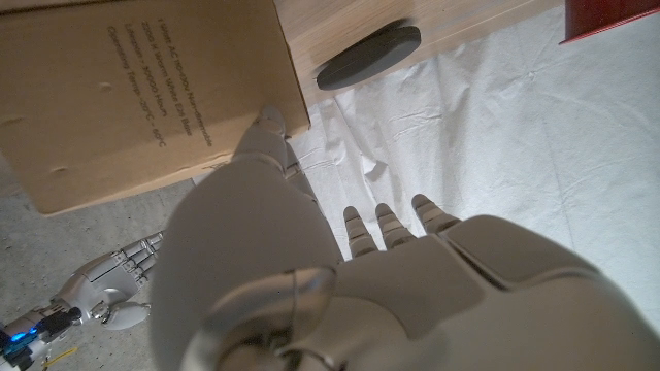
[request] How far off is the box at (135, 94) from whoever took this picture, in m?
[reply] 0.121 m
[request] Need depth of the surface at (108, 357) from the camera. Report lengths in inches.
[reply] 27.4 in
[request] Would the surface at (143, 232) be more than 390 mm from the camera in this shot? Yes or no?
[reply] Yes
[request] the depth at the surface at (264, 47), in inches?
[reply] 5.5 in
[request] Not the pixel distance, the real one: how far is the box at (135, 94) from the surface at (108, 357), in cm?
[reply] 95.5 cm
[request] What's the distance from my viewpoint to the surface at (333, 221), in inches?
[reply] 34.2 in
